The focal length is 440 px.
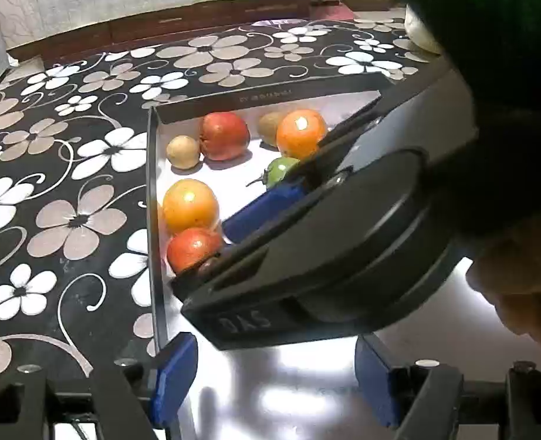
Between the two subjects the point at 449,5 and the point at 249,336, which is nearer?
the point at 449,5

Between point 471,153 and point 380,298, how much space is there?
31mm

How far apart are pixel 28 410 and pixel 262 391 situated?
11.9 cm

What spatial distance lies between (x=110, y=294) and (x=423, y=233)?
0.189m

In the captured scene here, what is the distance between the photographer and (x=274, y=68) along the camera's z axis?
1.395 ft

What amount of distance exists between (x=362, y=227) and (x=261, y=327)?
0.140 feet

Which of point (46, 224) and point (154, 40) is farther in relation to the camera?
point (154, 40)

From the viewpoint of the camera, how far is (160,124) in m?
0.293

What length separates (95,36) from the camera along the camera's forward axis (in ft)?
5.169

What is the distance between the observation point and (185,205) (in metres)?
0.226

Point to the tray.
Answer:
[154, 224]

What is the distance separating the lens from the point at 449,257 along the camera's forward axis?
79 millimetres

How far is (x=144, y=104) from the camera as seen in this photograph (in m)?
0.384

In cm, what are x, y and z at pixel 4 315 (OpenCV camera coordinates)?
(-15.2, 5.2, 21.3)

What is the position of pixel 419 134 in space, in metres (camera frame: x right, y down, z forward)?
(0.033, -0.019, 0.092)

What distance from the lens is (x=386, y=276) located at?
7.7 centimetres

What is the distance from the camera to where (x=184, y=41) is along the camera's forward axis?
0.505m

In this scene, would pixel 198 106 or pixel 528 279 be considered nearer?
pixel 528 279
